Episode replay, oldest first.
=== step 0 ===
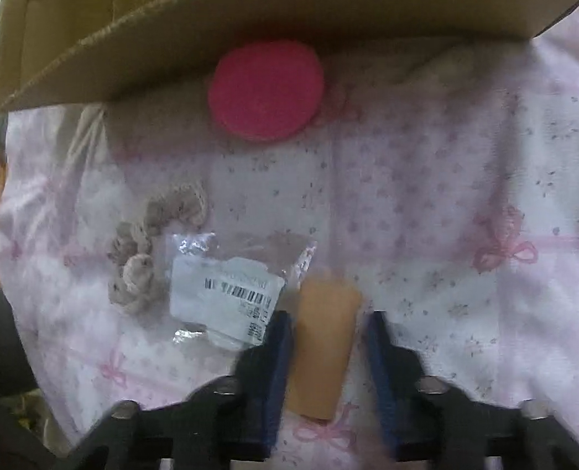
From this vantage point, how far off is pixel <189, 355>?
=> 15.4cm.
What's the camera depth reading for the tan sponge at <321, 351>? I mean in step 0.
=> About 11.5cm from the camera.
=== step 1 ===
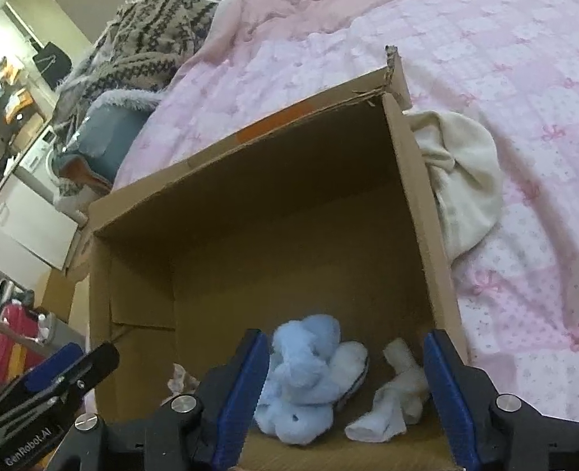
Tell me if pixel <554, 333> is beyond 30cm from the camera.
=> no
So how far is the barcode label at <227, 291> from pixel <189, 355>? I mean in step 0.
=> Roughly 4.5cm in a straight line.
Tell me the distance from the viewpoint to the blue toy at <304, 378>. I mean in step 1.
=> 17.2cm.
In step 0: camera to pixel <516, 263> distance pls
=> Maybe 9.5cm.
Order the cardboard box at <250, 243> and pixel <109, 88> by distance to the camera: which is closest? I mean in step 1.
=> Closer: the cardboard box at <250, 243>
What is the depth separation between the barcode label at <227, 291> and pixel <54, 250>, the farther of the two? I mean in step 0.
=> Pixel <54, 250> is 8.8cm farther back.
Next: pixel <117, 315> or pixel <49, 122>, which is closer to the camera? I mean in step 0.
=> Pretty sure it's pixel <117, 315>.
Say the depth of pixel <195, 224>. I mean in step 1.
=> Its depth is about 30.2cm.
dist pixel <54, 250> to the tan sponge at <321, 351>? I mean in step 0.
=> I get 23.4cm.
